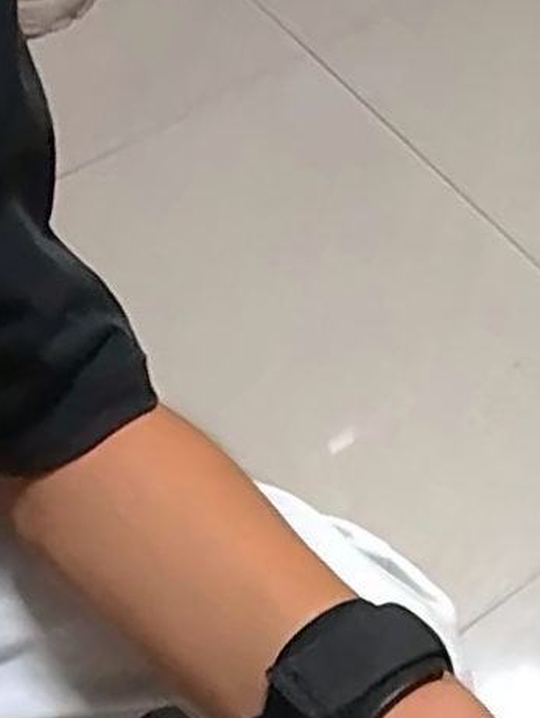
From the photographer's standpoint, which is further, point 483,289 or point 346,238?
point 346,238

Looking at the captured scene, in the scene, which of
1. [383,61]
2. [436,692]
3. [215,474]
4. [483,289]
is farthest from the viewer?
[383,61]

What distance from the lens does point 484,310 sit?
0.992 metres

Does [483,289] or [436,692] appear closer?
[436,692]

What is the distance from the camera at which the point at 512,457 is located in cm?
100.5

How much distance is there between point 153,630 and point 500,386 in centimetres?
74.8

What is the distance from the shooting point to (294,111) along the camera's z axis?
111.7 cm

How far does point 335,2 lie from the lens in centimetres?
115.5

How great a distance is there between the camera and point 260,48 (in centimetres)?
114.5

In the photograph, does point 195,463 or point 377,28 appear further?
point 377,28

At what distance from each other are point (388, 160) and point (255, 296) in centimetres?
24.4

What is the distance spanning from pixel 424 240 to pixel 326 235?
0.443ft

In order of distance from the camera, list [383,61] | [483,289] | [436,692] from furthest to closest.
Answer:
1. [383,61]
2. [483,289]
3. [436,692]

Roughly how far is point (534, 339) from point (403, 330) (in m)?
0.169

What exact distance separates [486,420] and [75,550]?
748mm

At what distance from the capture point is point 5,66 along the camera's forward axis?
0.309m

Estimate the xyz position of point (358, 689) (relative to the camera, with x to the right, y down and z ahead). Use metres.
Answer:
(0.022, 0.082, 0.240)

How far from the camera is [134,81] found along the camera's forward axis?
4.051ft

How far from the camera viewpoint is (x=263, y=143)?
3.801ft

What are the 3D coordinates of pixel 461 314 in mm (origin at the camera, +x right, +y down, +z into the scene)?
(199, -46, 1016)

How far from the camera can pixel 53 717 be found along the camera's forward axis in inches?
15.24

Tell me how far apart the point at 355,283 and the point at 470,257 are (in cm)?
16.2

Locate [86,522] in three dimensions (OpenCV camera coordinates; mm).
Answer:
(-60, 54, 330)
